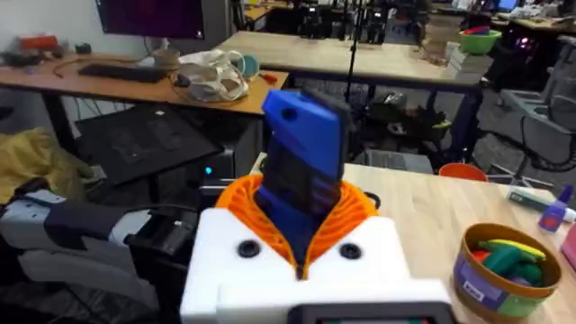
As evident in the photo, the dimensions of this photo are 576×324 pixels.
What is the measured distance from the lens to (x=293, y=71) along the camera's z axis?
1.91 meters

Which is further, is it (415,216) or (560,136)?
(560,136)

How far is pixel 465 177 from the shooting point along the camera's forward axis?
1.24 metres

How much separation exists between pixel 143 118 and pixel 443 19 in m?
2.18

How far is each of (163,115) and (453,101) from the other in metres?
3.30

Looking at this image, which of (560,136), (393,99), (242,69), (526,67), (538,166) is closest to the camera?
(242,69)

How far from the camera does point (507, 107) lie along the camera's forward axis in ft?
11.61

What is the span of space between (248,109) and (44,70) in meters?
1.12

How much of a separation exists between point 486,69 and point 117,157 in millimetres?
2074

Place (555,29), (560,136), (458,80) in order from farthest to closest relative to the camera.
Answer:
1. (555,29)
2. (458,80)
3. (560,136)

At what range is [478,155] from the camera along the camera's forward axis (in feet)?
8.44

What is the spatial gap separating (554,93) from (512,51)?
0.97m

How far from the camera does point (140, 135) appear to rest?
35.90 inches

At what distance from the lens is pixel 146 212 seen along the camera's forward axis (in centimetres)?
41.7

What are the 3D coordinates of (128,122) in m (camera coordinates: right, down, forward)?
(-0.482, -0.101, 0.968)

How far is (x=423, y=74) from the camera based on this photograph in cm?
206.9

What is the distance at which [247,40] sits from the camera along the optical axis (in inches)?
94.63

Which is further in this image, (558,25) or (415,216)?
(558,25)

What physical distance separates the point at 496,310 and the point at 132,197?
1817 millimetres

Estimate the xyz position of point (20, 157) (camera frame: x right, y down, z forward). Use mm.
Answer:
(-1023, 3, 1238)

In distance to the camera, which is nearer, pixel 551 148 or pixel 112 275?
pixel 112 275

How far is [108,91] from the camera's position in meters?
1.43

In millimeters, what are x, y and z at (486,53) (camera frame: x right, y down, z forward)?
(1190, -636, 2014)
